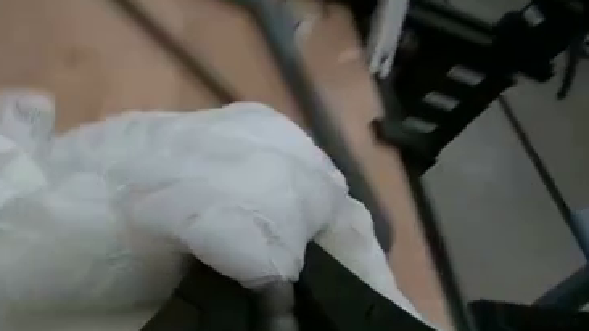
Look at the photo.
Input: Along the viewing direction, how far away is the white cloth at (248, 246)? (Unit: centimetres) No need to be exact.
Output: ~8 cm.
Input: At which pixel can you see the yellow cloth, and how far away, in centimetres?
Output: No yellow cloth in view.
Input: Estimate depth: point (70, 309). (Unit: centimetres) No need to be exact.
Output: ~11 cm.
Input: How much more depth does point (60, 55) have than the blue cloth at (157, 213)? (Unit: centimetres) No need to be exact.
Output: Not in the image.
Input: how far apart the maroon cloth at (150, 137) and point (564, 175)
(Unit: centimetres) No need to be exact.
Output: Not in view.
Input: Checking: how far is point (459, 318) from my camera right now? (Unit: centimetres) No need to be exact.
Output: ~35 cm.
